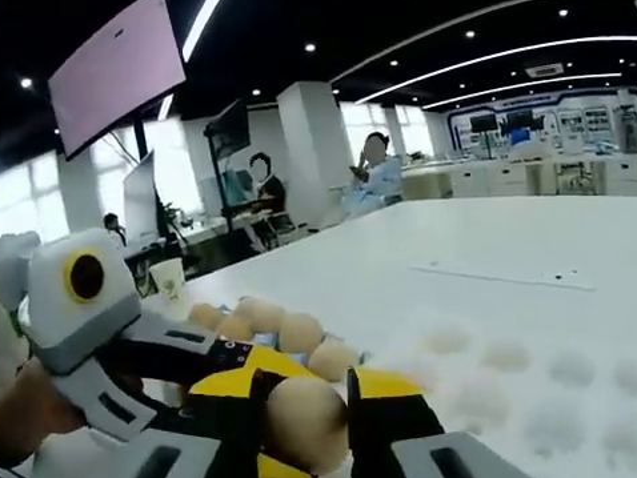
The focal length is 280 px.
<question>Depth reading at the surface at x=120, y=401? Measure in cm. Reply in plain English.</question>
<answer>The camera depth at the surface at x=120, y=401 is 9.0 cm.</answer>
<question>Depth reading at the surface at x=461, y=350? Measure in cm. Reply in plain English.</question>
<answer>The camera depth at the surface at x=461, y=350 is 17.6 cm.</answer>
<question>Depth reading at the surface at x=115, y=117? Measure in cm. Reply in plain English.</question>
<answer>The camera depth at the surface at x=115, y=117 is 64.0 cm.</answer>
